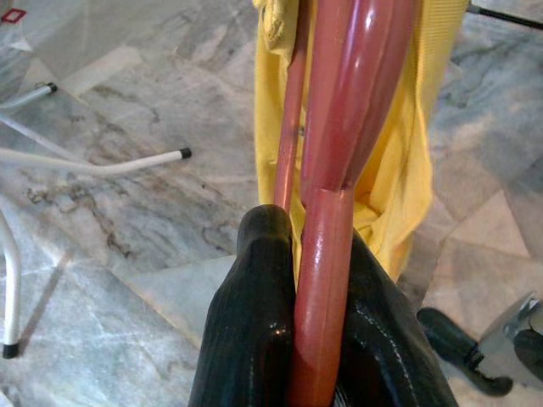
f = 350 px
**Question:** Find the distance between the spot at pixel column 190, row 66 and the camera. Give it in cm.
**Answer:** 107.4

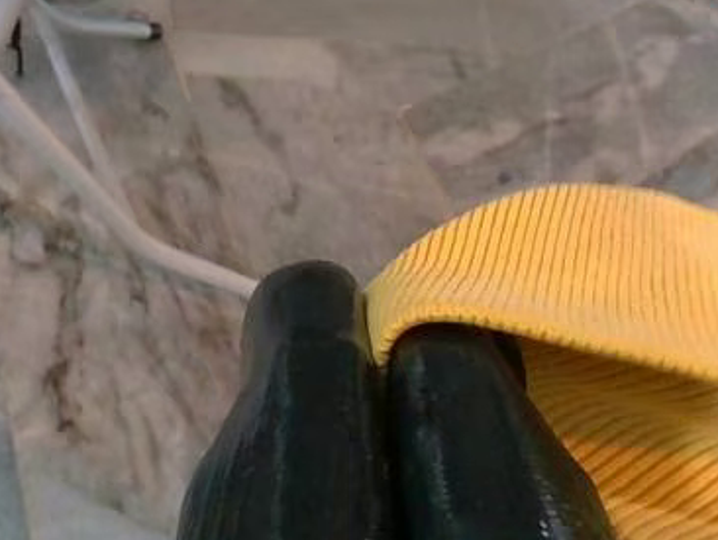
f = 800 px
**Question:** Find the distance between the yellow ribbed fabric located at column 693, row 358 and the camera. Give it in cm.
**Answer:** 8.4

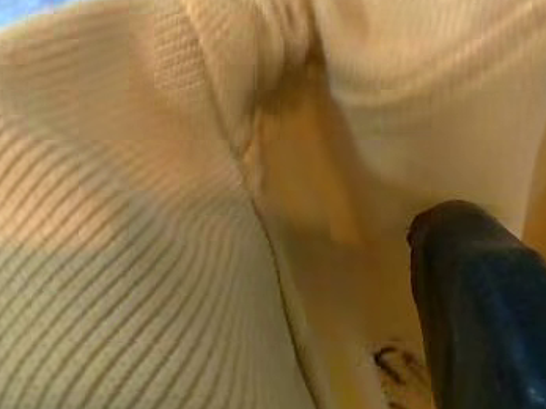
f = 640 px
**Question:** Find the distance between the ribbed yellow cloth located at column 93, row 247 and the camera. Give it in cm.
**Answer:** 5.7

